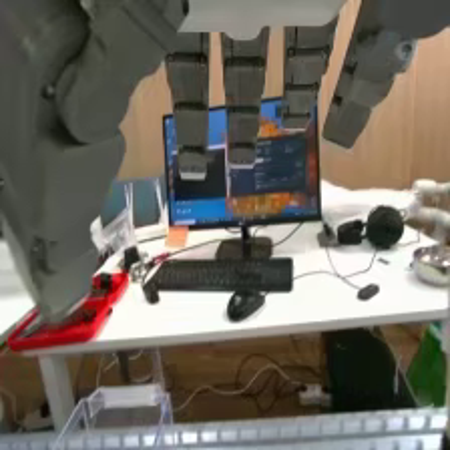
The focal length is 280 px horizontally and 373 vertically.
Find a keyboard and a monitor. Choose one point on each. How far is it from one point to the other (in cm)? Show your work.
Keyboard: at (228, 276), depth: about 82.2 cm
Monitor: at (284, 183), depth: about 93.5 cm
Gap in the image plane: about 29.1 cm
Depth gap = 93.5 - 82.2 = 11.3 cm
Total distance = sqrt(gap in the image plane^2 + depth gap^2) = sqrt(29.1^2 + 11.3^2) = 31.2 cm
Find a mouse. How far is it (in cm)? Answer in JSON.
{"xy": [242, 304], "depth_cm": 65.6}
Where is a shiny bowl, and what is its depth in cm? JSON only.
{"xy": [430, 264], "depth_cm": 68.3}
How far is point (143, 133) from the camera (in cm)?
260.3
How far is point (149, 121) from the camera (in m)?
2.59
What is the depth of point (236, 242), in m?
1.07
